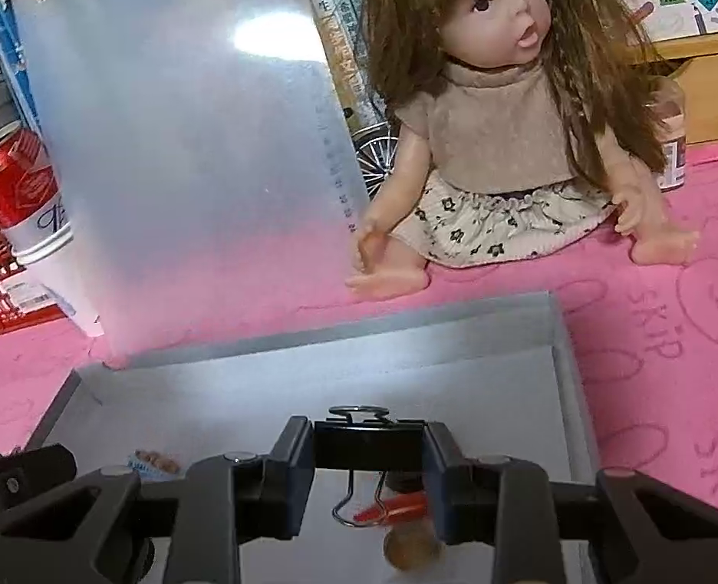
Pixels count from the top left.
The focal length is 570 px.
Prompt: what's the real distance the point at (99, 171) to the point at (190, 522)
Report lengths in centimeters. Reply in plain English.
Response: ~38.4 centimeters

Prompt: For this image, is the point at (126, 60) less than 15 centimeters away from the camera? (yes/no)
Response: no

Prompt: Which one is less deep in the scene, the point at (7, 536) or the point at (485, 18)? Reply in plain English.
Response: The point at (7, 536) is closer.

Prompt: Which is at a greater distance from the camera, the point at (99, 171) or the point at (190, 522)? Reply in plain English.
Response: The point at (99, 171) is deeper.

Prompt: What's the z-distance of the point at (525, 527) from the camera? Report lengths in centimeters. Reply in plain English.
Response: I'd estimate 7.2 centimeters.

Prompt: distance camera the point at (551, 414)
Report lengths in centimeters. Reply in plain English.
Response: I'd estimate 24.4 centimeters.

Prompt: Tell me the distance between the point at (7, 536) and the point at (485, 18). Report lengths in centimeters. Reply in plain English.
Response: ~29.9 centimeters

